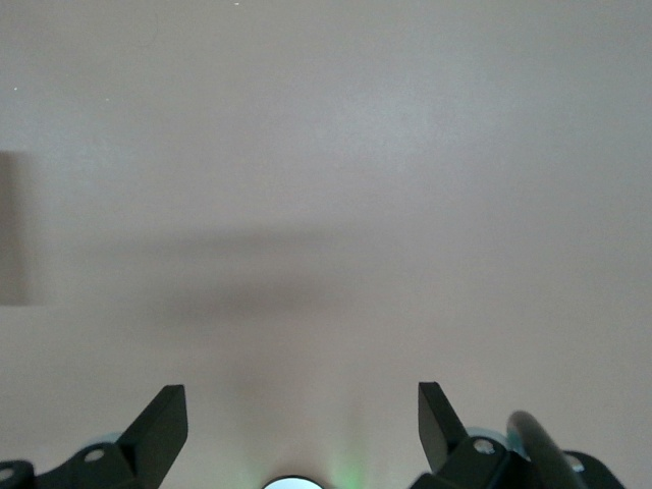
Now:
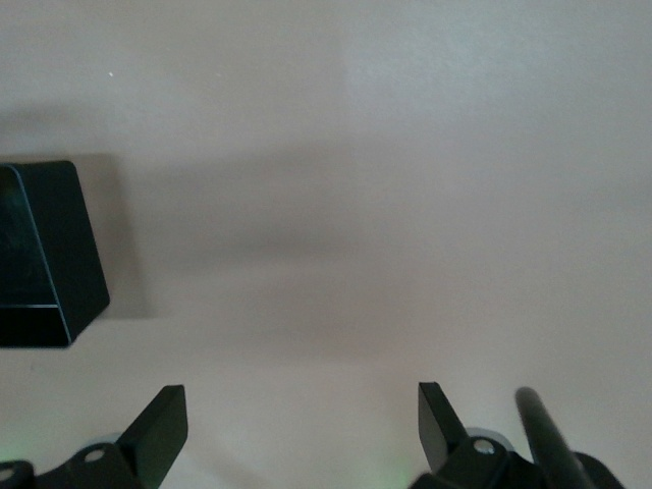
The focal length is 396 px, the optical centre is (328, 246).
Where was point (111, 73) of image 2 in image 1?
[17, 87]
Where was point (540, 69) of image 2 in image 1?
[353, 118]
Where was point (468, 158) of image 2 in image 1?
[302, 180]
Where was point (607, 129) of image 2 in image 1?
[404, 167]
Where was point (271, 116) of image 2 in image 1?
[148, 134]
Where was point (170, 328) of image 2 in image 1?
[45, 315]
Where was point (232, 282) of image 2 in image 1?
[106, 273]
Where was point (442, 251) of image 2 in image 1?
[284, 255]
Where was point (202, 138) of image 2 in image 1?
[90, 146]
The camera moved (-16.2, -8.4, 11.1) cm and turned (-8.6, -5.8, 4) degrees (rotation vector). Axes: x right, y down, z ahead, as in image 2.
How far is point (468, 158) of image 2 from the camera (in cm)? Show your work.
Match in image 1: (302, 180)
Lens distortion: small
Without the rotation = (302, 180) rotated by (8.6, 5.8, -4) degrees = (335, 118)
Parallax in x = 335 - 468 = -133 px
Pixels from centre = 335 - 328 = 7 px
Depth = (focal length * move right - pixels from centre * move ahead) / parallax = (396 * (-16.2) - 7 * 11.1) / (-133) = (-6415.2 - 77.7) / (-133) = -6492.9 / (-133) = 48.8 cm
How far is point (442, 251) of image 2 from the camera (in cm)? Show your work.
Match in image 1: (284, 255)
Lens distortion: small
Without the rotation = (284, 255) rotated by (8.6, 5.8, -4) degrees = (323, 197)
Parallax in x = 323 - 442 = -119 px
Pixels from centre = 323 - 328 = -5 px
Depth = (focal length * move right - pixels from centre * move ahead) / parallax = (396 * (-16.2) - (-5) * 11.1) / (-119) = (-6415.2 - (-55.5)) / (-119) = -6359.7 / (-119) = 53.4 cm
